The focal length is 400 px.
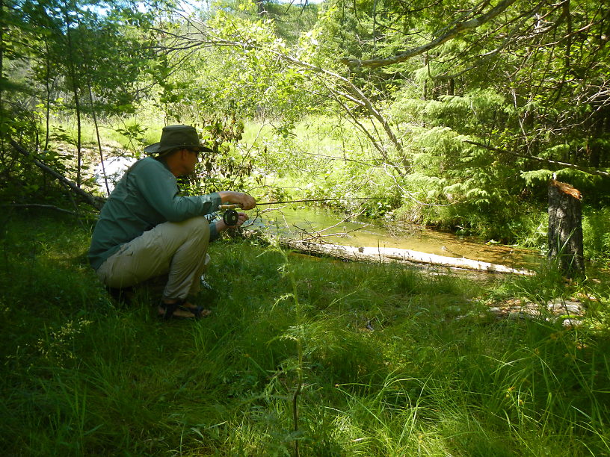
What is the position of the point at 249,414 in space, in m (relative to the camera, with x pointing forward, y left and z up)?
(1.83, 0.25, -0.85)

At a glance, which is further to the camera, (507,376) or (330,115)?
(330,115)

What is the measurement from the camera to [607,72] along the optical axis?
212 inches

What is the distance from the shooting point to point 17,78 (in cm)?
260

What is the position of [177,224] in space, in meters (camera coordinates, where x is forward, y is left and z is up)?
(2.74, 0.87, 0.03)

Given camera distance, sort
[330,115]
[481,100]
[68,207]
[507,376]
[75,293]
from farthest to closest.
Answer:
[330,115] → [481,100] → [68,207] → [75,293] → [507,376]

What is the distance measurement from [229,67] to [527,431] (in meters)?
8.28

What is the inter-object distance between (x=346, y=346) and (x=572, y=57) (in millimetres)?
3976

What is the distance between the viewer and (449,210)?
9.50 m

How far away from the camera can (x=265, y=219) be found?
26.6 feet

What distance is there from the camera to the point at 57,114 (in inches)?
175

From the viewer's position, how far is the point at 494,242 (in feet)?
29.0

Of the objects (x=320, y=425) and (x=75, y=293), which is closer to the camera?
(x=320, y=425)

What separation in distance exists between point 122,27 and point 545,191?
921 centimetres

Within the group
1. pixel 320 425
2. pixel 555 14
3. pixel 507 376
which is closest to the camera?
pixel 320 425

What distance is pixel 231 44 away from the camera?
7.65 metres

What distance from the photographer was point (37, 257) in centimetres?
373

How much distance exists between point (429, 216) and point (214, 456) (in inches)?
359

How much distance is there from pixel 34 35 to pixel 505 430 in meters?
3.31

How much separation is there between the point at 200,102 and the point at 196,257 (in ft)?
14.4

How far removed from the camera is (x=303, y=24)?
13.1m

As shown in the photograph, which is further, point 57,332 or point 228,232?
point 228,232

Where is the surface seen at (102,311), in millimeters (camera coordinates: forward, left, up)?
(2730, 1369, -559)
